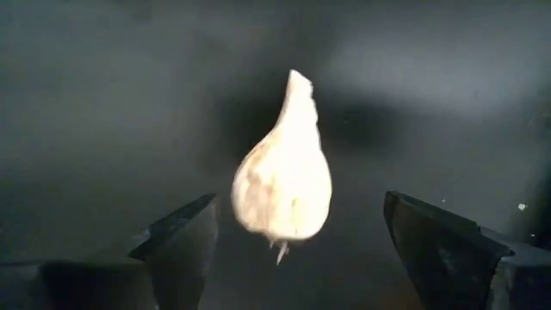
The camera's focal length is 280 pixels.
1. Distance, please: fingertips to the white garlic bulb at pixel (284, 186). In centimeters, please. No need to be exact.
1 cm
